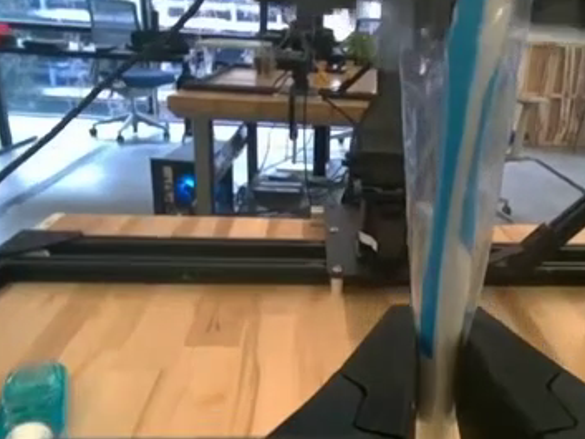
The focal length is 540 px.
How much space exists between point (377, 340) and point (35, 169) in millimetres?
4297

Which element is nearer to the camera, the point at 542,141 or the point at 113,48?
the point at 113,48

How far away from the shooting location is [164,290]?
1.748ft

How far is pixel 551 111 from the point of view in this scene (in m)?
4.638

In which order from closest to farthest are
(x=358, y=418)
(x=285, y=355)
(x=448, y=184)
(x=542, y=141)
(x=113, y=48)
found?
1. (x=358, y=418)
2. (x=448, y=184)
3. (x=285, y=355)
4. (x=113, y=48)
5. (x=542, y=141)

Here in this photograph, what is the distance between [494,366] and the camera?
0.072m

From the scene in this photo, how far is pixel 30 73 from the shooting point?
444.8 cm

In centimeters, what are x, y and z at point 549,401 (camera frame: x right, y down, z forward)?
(3.1, 2.2, 6.1)

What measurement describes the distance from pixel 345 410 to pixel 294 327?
0.412 metres

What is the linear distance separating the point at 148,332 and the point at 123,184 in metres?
3.389

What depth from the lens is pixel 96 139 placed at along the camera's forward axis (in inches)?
188.02

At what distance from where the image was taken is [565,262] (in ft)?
1.759

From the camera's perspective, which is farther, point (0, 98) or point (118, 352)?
point (0, 98)

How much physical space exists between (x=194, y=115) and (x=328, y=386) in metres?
1.797

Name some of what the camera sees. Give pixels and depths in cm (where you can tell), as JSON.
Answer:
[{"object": "small blue tube", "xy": [459, 138], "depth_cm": 8.0}, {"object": "clear-wrapped blue toothbrush", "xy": [454, 169]}]

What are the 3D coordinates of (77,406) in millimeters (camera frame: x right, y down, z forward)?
(-139, 124, 380)

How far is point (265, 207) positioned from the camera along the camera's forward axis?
2533mm

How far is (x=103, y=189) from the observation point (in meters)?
3.593
